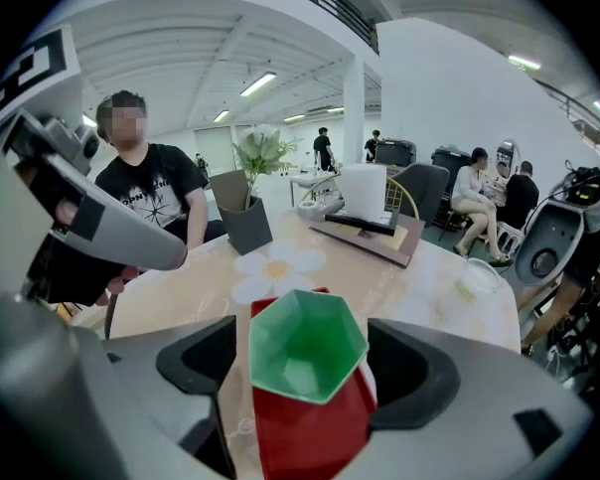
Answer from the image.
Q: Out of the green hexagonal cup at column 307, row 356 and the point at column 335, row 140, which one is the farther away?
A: The point at column 335, row 140 is farther.
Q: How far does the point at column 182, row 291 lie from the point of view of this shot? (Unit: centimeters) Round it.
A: Looks like 22 cm.
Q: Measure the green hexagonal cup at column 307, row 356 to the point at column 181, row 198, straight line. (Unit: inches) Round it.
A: About 27 in apart.
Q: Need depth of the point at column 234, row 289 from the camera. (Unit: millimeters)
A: The depth is 222 mm.
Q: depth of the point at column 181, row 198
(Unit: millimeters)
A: I'd estimate 515 mm.
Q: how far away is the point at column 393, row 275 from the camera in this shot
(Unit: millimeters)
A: 218 mm, roughly.
